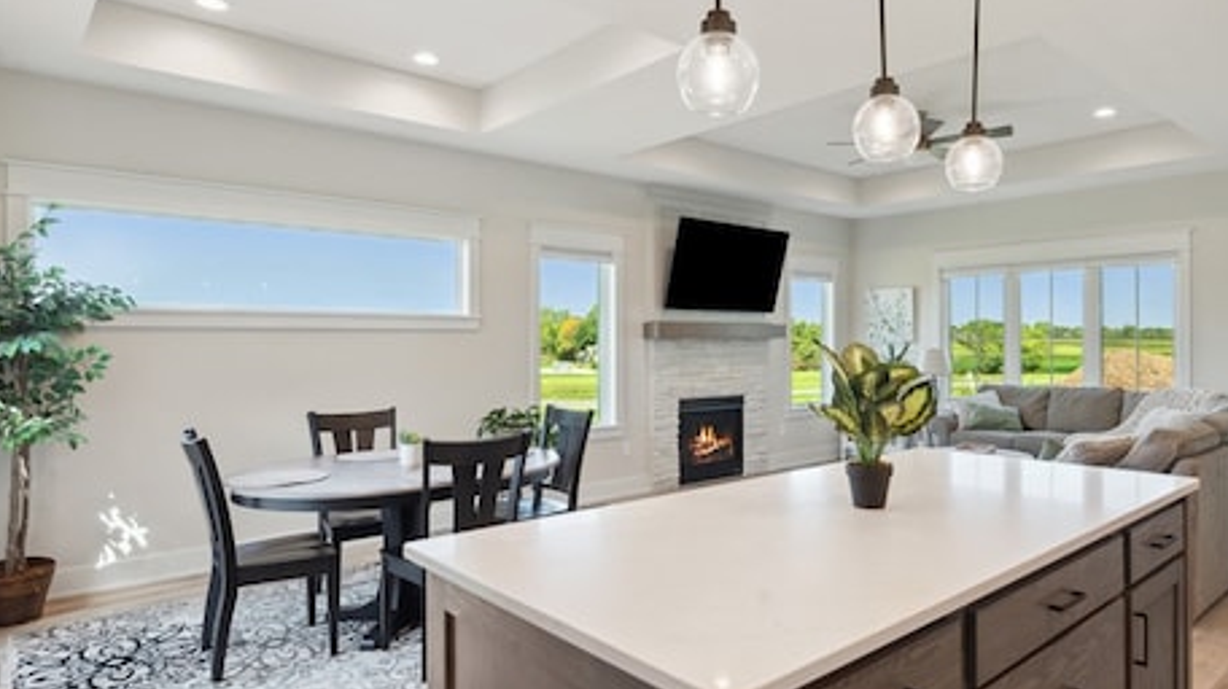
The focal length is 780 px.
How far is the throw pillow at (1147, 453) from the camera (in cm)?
352.7
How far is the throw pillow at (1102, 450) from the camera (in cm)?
365.1
